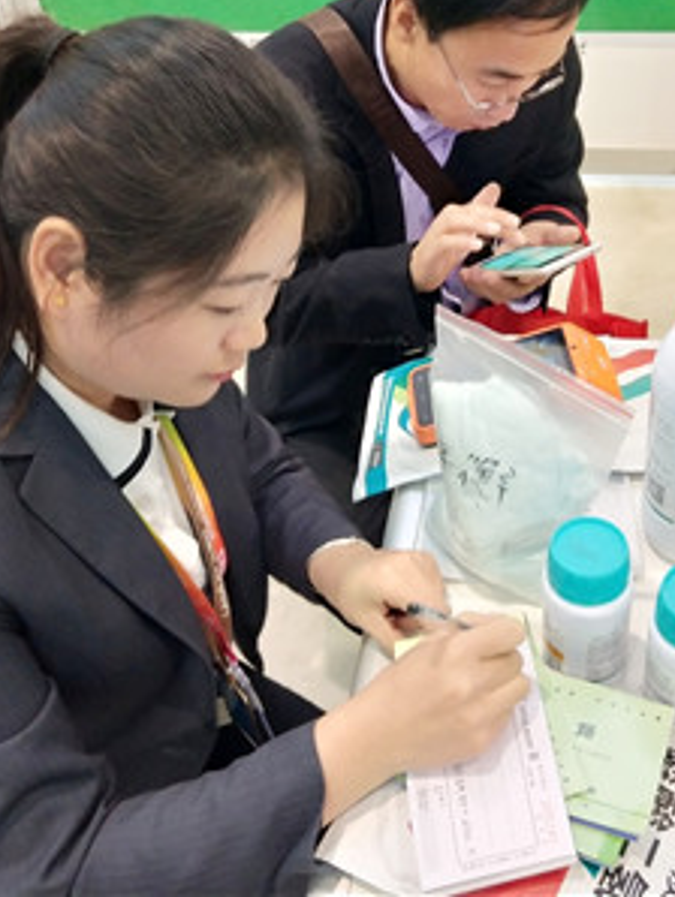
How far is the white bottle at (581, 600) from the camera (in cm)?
87.8
